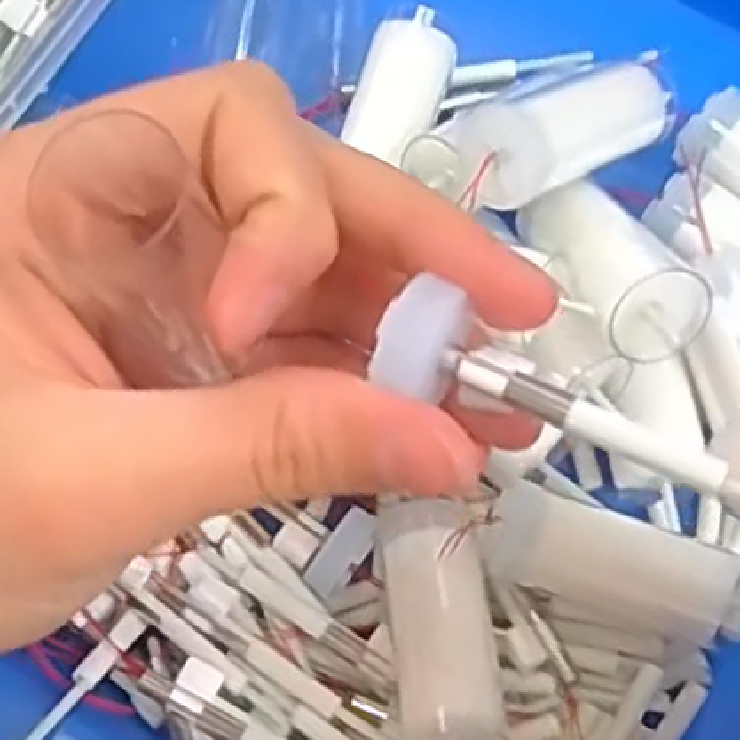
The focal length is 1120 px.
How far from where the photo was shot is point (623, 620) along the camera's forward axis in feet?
0.795

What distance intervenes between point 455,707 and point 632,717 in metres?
0.043

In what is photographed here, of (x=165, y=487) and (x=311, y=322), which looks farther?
(x=311, y=322)

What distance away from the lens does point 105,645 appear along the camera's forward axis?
22.9cm

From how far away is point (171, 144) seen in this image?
0.524 ft

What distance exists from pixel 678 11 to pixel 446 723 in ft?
0.667

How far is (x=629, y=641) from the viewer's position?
0.241m

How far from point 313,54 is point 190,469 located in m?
0.164

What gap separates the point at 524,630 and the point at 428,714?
3.4 cm

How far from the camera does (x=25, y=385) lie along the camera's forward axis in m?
0.151

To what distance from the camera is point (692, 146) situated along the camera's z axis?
0.271 metres

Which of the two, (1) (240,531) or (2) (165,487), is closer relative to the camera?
(2) (165,487)

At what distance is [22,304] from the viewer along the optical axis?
15.7 centimetres

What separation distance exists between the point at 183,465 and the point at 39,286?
0.033 metres

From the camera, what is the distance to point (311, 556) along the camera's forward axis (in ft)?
0.790

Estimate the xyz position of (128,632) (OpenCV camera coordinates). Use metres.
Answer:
(-0.051, 0.056, 0.234)

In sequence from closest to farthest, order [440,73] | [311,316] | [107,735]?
[311,316] → [107,735] → [440,73]

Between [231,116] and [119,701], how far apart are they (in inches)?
5.22

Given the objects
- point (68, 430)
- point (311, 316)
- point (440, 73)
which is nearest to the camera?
point (68, 430)

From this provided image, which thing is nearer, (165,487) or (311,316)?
(165,487)

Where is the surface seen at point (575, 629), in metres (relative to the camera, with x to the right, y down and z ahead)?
(0.044, 0.056, 0.242)

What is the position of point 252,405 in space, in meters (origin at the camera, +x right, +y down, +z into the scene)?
(-0.016, 0.005, 0.155)

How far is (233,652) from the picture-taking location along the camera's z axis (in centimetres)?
23.1
